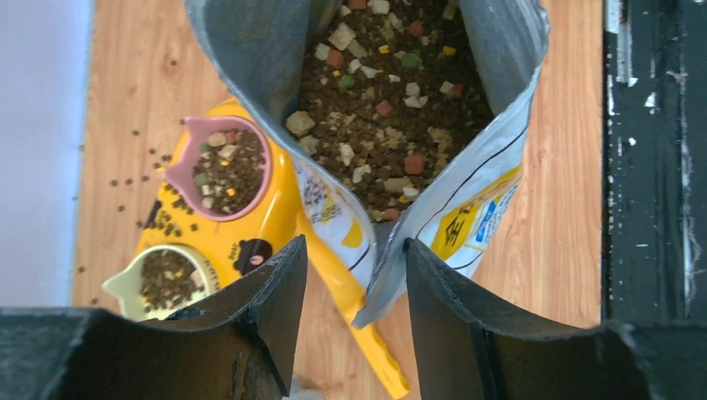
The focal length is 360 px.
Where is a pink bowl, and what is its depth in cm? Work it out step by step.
Position in the image: (202, 125)
Opposite edges: (202, 215), (240, 117)
Size in the image = sqrt((240 - 202)^2 + (215 - 117)^2) = 105 px
True size: about 12.8 cm
Depth = focal length * true size / size in the image = 360 * 12.8 / 105 = 43.9 cm
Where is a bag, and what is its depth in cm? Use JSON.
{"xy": [487, 170], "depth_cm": 15.3}
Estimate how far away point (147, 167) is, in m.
0.519
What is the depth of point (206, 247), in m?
0.436
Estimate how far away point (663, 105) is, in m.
0.357
